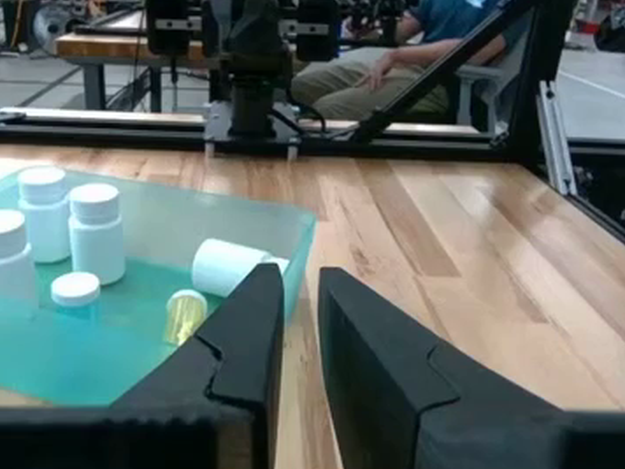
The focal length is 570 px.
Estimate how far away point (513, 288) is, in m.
0.47
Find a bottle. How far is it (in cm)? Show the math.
Pixel: (95, 199)
Edges: (91, 185), (101, 283)
Size in the image = √((101 − 91)² + (283 − 185)²) = 99 px
Actual size ≈ 7.8 cm
Distance from the camera = focal length × actual size ÷ size in the image = 570 × 7.8 ÷ 99 = 44.9 cm
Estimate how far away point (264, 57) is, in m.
0.55
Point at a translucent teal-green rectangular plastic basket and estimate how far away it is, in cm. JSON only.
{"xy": [67, 359], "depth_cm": 31.5}
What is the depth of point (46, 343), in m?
0.31
